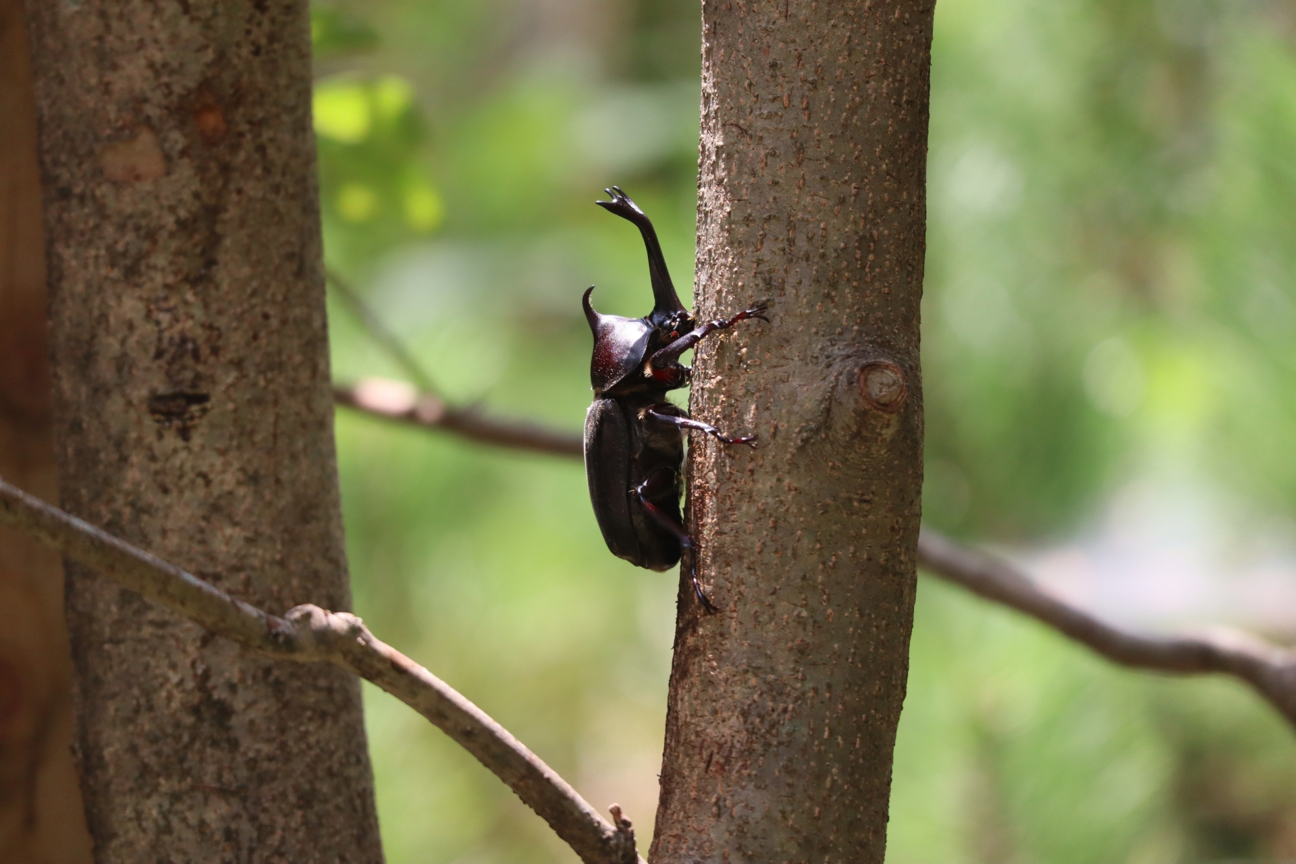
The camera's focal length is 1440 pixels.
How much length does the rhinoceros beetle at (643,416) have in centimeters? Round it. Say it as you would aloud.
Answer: seven centimetres
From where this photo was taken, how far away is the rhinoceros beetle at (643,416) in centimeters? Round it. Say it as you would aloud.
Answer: twenty-seven centimetres
